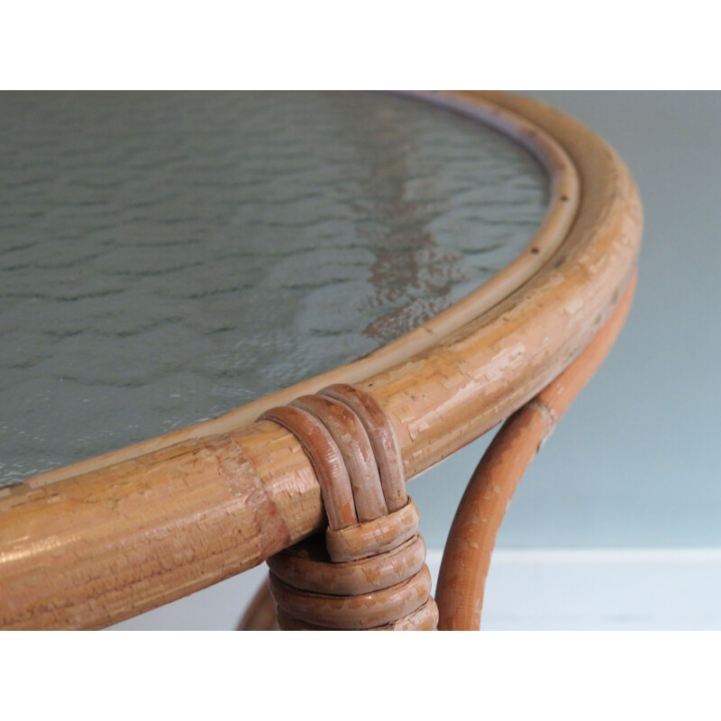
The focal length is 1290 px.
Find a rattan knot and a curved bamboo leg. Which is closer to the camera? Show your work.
Rattan knot: pixel (358, 524), depth ≈ 32.3 cm
Curved bamboo leg: pixel (506, 481), depth ≈ 43.9 cm
Comparison: 32.3 < 43.9
Closer to the camera: rattan knot
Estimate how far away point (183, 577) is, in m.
0.305
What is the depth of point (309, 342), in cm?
40.4
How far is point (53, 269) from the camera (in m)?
0.459
